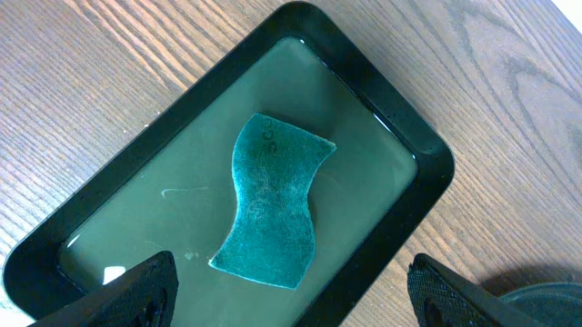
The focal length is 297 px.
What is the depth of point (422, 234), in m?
0.27
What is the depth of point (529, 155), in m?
0.30
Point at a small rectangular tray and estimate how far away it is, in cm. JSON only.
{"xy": [427, 158], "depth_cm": 25.4}
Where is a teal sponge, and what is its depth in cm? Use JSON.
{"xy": [274, 202], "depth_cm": 20.9}
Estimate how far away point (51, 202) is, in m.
0.21
